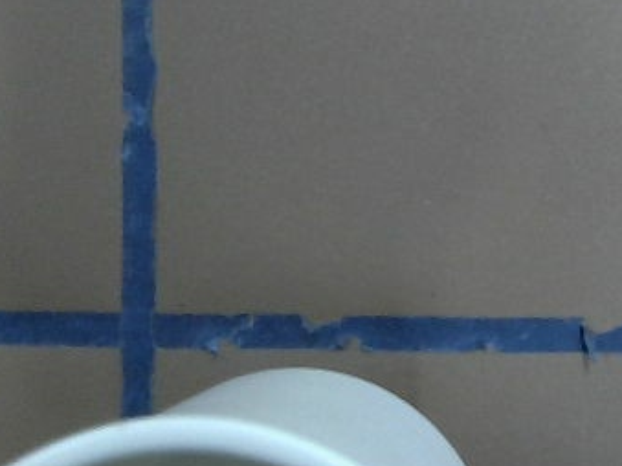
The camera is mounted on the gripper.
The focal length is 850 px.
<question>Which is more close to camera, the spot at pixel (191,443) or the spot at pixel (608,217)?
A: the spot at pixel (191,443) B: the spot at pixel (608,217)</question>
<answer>A</answer>
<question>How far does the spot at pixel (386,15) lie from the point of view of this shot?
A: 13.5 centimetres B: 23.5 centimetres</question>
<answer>B</answer>
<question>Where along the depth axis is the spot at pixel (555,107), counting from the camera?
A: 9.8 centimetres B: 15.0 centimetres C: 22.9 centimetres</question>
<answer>C</answer>
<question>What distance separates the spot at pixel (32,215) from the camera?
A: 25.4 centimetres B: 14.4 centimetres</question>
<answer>A</answer>
